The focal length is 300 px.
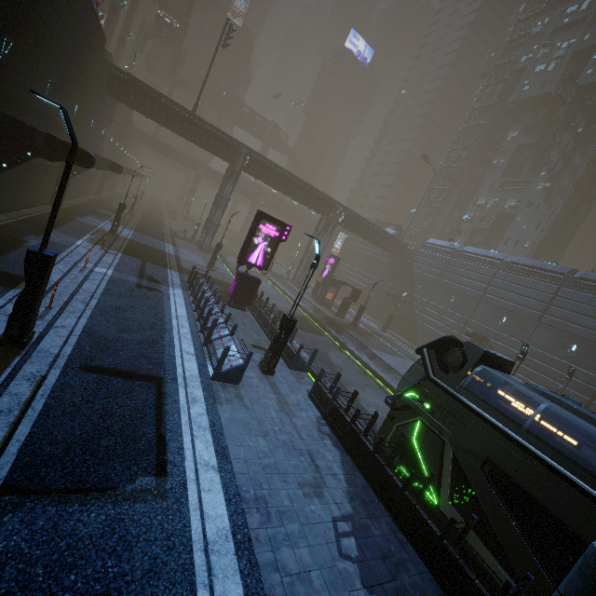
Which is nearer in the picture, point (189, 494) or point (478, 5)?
point (189, 494)

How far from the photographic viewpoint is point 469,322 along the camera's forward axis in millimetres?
33219

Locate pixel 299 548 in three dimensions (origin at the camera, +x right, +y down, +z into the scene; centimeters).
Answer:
(3, 475, 564)

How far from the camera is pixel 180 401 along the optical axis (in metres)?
8.07

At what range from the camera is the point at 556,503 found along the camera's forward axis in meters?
6.16

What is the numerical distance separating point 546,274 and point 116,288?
36.1 metres

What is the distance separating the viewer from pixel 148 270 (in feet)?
59.1

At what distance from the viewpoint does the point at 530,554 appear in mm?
6281

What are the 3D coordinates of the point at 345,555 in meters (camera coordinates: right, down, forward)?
(0.94, 5.13, 5.93)

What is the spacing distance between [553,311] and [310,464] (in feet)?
98.9

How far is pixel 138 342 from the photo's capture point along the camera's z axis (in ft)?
32.7

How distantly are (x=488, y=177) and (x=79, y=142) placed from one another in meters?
59.4

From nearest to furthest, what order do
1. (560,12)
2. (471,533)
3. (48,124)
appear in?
(471,533) < (48,124) < (560,12)

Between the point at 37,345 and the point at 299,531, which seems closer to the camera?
the point at 299,531

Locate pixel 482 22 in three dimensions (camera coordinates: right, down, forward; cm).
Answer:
(4288, -6383, 6912)

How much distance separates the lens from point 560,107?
4625 cm

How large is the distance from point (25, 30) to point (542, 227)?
55.9 meters

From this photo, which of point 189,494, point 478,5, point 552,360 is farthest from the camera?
point 478,5

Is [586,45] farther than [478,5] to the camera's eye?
No

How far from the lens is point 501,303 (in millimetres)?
31109

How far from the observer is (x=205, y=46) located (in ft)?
245

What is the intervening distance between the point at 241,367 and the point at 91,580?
20.7 ft

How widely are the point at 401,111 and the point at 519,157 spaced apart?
1580 inches
